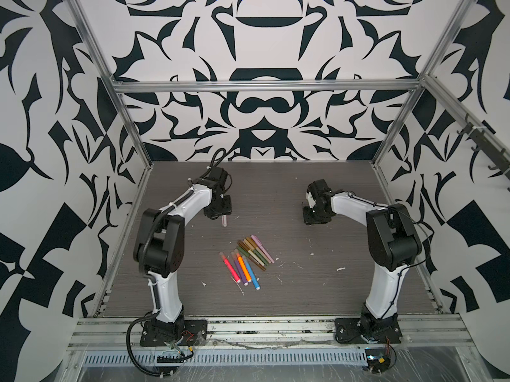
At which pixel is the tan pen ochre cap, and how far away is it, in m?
(247, 237), 0.955 m
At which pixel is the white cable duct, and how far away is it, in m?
(256, 356), 0.713 m
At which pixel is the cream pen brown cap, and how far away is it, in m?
(240, 242), 0.943 m
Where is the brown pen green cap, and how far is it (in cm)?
(244, 253), 91.5 cm
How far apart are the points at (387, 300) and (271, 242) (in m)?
0.433
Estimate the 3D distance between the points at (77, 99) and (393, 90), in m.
1.176
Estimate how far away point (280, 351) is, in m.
0.723
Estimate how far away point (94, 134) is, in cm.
86.6
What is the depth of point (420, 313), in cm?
79.1
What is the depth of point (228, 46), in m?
0.856
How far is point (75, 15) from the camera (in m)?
0.752
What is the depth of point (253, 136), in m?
1.160
